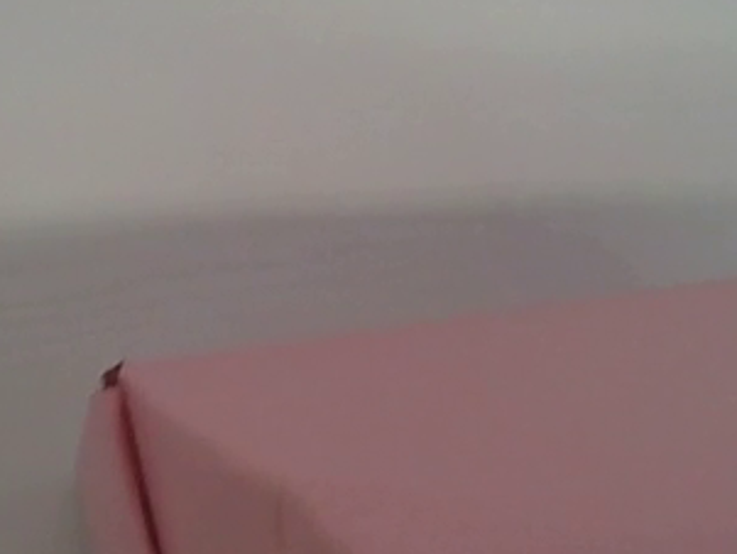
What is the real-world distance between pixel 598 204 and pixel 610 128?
24 mm

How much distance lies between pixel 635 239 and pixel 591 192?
1.6 centimetres

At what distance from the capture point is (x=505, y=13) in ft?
0.858

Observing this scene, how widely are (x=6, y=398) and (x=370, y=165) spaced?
0.326 feet

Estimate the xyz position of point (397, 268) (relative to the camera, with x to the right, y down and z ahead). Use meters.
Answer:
(0.006, -0.002, 0.221)

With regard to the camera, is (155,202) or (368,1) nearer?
(155,202)

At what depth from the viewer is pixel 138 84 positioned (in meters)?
0.213

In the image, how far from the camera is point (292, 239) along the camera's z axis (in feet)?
0.700

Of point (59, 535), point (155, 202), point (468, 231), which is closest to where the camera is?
point (59, 535)

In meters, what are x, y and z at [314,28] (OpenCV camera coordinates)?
(-0.014, -0.061, 0.237)

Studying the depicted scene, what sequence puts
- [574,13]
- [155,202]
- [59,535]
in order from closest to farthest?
[59,535], [155,202], [574,13]

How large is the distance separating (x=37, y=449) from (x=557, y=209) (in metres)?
0.137

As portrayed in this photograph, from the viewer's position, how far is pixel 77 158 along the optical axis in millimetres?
201

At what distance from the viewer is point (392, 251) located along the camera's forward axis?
0.222 m

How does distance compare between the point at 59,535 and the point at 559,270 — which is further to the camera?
the point at 559,270

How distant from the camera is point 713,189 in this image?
10.43 inches

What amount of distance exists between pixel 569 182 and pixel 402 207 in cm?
4.7

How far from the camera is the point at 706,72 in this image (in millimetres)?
280

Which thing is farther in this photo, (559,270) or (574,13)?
(574,13)

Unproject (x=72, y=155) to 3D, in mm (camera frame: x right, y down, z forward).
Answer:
(-64, -26, 201)

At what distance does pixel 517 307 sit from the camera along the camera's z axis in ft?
0.750

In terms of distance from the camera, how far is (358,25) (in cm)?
24.2
